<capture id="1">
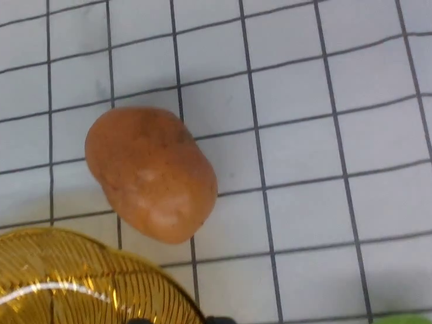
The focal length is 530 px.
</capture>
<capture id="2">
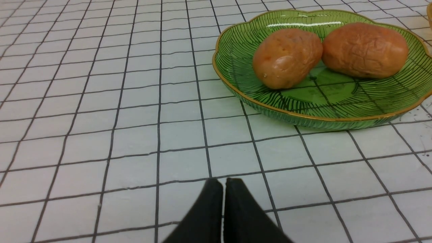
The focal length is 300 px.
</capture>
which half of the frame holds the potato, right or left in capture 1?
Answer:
left
